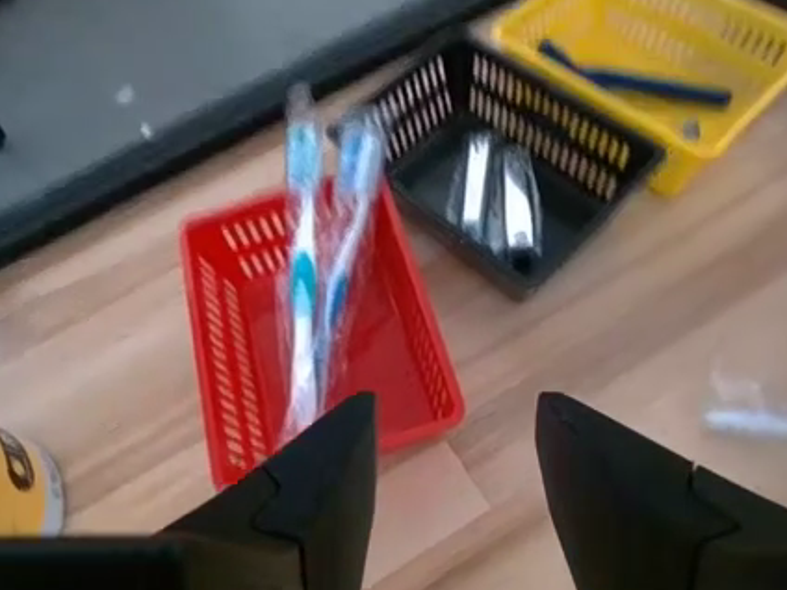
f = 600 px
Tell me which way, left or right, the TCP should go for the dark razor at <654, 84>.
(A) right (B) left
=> A
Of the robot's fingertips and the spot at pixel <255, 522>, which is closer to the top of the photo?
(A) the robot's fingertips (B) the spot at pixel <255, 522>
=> A
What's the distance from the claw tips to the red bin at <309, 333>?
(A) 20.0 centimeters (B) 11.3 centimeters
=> A
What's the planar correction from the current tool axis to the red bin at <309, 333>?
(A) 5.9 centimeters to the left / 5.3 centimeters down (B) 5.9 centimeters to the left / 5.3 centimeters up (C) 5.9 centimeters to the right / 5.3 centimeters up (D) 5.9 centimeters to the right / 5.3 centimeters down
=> A
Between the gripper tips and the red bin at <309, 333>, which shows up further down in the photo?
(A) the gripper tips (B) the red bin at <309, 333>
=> A
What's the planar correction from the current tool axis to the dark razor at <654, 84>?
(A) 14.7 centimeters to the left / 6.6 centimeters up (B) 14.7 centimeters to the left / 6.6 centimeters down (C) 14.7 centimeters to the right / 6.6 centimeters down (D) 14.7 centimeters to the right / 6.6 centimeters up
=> D
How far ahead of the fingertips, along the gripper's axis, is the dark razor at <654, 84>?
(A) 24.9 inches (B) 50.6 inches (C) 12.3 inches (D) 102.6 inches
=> C
